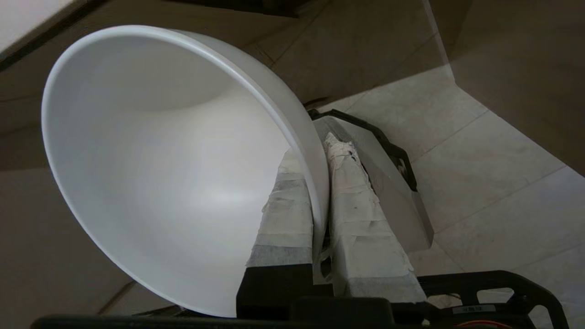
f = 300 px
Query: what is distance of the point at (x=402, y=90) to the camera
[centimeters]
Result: 110 cm.
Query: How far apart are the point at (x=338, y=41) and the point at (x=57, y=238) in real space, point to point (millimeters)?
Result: 1192 mm.
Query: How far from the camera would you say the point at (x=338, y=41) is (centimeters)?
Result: 109 cm.
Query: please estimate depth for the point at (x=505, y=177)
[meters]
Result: 1.15 m.
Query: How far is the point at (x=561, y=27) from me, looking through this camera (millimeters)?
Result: 299 mm.
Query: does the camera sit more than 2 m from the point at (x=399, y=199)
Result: No.
